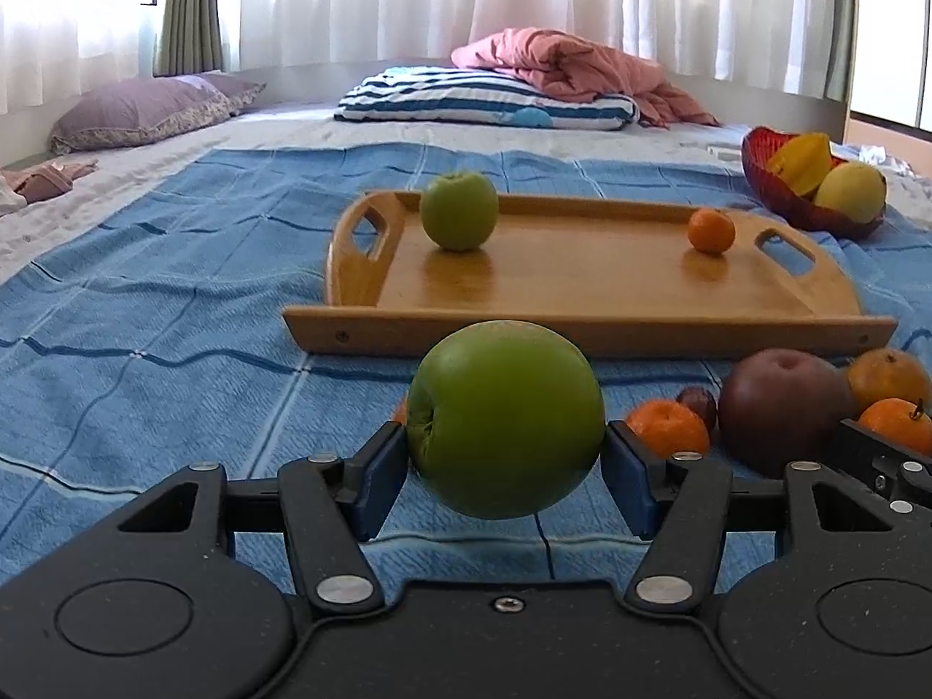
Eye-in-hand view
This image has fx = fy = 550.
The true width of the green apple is 5.2 cm.
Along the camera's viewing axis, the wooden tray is 38.6 cm out.
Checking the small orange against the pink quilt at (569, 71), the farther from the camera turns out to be the pink quilt.
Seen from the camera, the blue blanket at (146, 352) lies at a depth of 25.8 cm.
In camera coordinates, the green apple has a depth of 12.8 cm.
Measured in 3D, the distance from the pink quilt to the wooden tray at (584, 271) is 94.4 cm.
